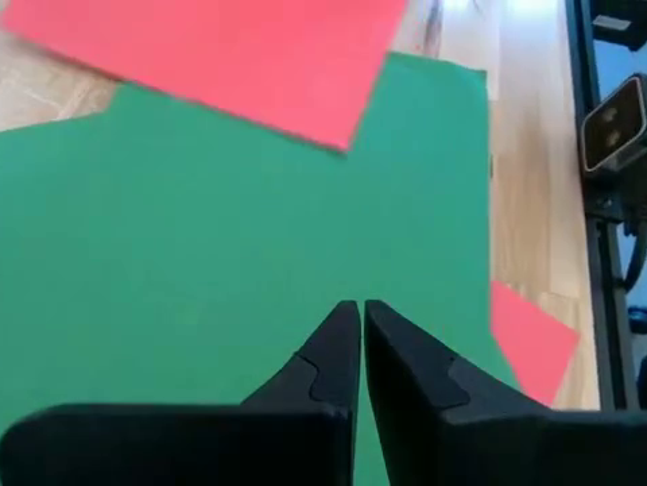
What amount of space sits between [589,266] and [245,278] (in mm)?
193

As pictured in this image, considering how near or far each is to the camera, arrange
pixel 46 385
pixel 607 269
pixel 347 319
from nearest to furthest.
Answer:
pixel 347 319 → pixel 46 385 → pixel 607 269

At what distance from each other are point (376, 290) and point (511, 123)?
0.518 feet

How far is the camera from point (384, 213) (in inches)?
9.70

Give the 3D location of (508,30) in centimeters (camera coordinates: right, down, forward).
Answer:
(14.2, -16.3, 33.9)

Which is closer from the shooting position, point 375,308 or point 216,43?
point 375,308

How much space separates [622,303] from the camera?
0.797ft

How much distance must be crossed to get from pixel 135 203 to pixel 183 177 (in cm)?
2.9

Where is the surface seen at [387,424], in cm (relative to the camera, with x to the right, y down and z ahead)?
(1.2, 3.4, 8.1)

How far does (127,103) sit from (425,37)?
214 millimetres

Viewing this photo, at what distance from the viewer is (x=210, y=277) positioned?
215 mm

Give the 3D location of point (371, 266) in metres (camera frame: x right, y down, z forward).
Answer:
(0.025, 0.012, 0.230)

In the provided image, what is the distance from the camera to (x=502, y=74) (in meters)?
0.314

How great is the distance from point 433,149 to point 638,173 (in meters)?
0.110

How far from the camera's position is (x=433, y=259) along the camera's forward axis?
9.32 inches

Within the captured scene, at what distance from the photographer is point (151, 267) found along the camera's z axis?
0.213 m

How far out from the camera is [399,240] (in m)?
0.239

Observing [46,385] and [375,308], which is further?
[46,385]

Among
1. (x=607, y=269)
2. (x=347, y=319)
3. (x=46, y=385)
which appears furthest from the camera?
(x=607, y=269)

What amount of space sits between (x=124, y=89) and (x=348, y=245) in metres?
0.168

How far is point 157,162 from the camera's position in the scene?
0.242 m

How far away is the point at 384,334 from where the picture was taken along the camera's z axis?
83 millimetres

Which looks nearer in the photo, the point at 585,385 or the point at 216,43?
the point at 585,385
